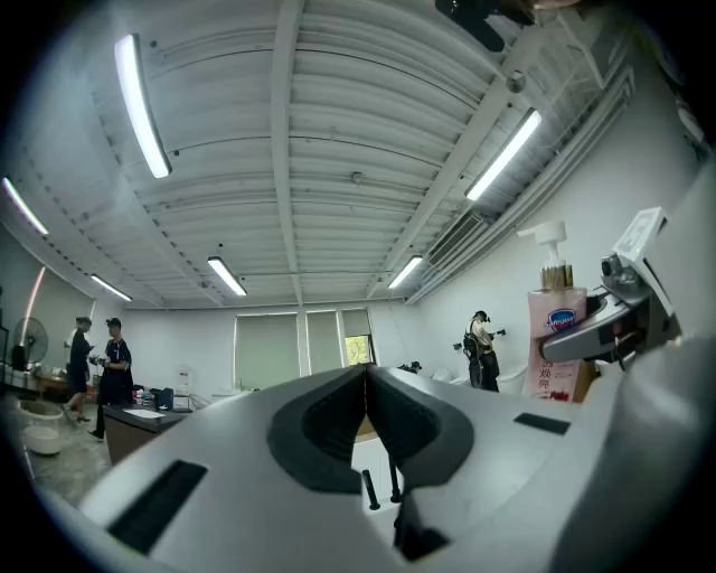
How much distance separates the camera from the surface at (319,320), in m? Round it. Use a full sentence.
Judging by eye, the surface at (319,320) is 4.0 m from the camera.

Depth to the surface at (319,137), please. I need it in m. Round it. Use a full sentence.
Along the camera's viewing axis, the surface at (319,137) is 1.1 m out.

If I'm looking through this camera, how far away is the surface at (212,274), in m? Round it. Use a full sentence.
The range from the camera to the surface at (212,274) is 2.5 m.

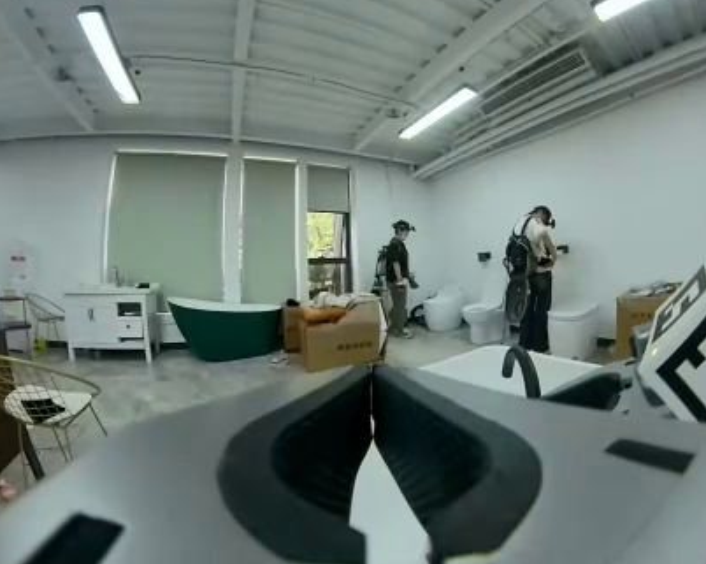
How much distance separates the camera from the surface at (524,220), in m? Round it. Use a full sentence.
Judging by eye, the surface at (524,220) is 2.3 m from the camera.

Depth to the surface at (450,322), please. I need it in m. Round it. Use a full sentence.
Along the camera's viewing axis, the surface at (450,322) is 3.5 m out.

If I'm looking through this camera, how far away is the surface at (606,225), in m? Round it. Use a full sentence.
The range from the camera to the surface at (606,225) is 1.9 m.

